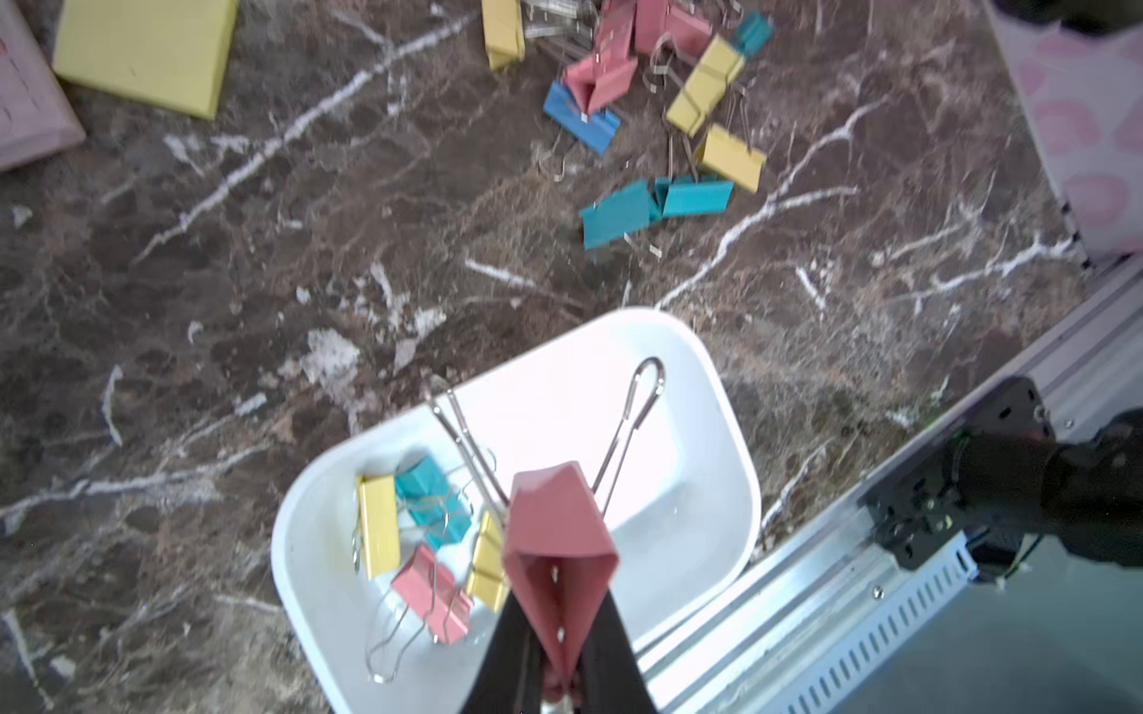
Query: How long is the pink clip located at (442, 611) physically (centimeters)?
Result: 5.1cm
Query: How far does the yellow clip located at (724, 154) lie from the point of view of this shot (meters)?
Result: 0.290m
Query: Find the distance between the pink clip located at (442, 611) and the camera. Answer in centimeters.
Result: 23.3cm
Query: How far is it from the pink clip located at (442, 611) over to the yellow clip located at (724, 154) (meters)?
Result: 0.338m
